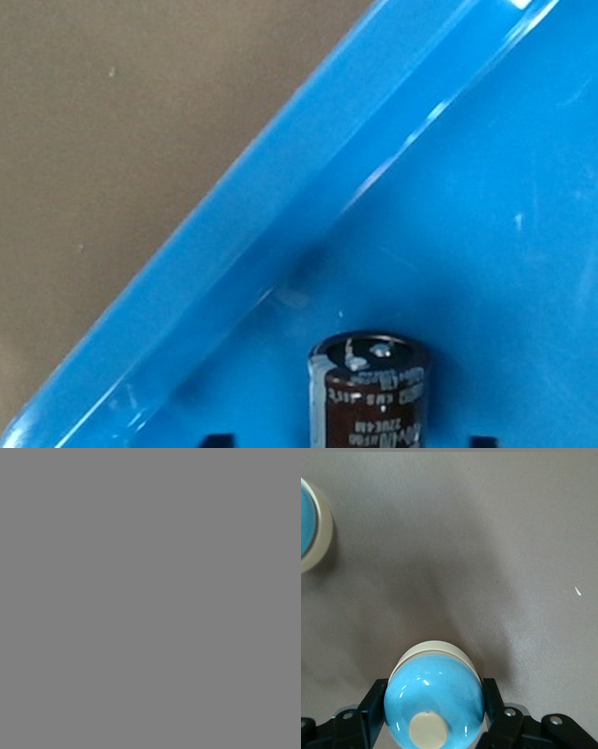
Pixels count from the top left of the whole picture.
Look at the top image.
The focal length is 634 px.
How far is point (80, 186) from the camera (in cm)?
17.1
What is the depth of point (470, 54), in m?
0.138
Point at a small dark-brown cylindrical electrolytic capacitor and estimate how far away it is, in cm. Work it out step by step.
Position in the image: (368, 436)
Edge pixels: (310, 439), (422, 439)
Span in the image = 422 − 310 = 112 px
Real span ≈ 2.7 cm
Depth = focal length × real span / span in the image = 634 × 2.7 / 112 = 15.3 cm
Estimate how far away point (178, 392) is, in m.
0.179
